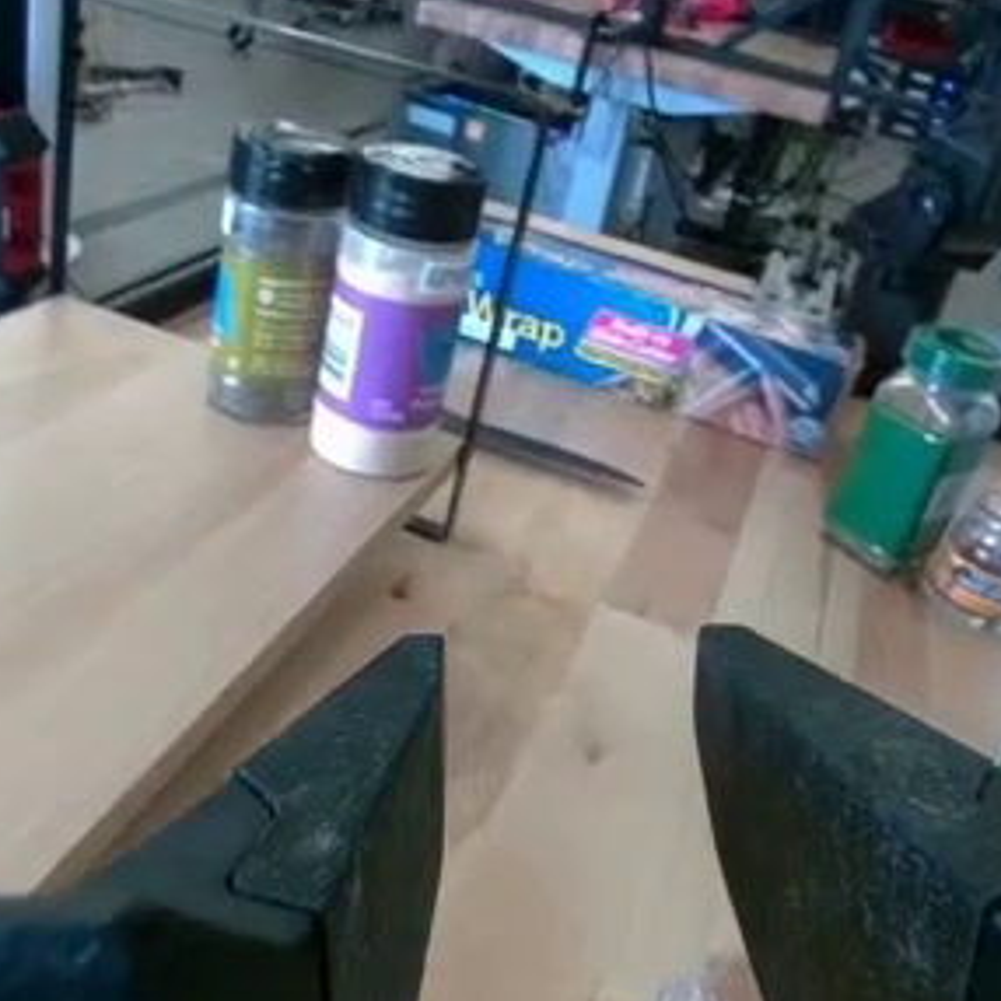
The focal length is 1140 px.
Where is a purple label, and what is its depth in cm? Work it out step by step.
Location: (390, 337)
Edges: (322, 350), (446, 372)
Apparent size = sqrt((446 - 322)^2 + (372 - 350)^2) = 126 px
Real size: about 4.4 cm
Distance from the camera = focal length * real size / apparent size = 1140 * 4.4 / 126 = 39.8 cm
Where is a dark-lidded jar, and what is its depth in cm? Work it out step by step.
Location: (932, 407)
Edges: (861, 558), (974, 333)
Apparent size = sqrt((974 - 861)^2 + (558 - 333)^2) = 252 px
Real size: about 10.9 cm
Distance from the camera = focal length * real size / apparent size = 1140 * 10.9 / 252 = 49.3 cm
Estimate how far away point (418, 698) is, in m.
0.09
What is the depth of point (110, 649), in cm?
30.6
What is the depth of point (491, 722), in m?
0.38
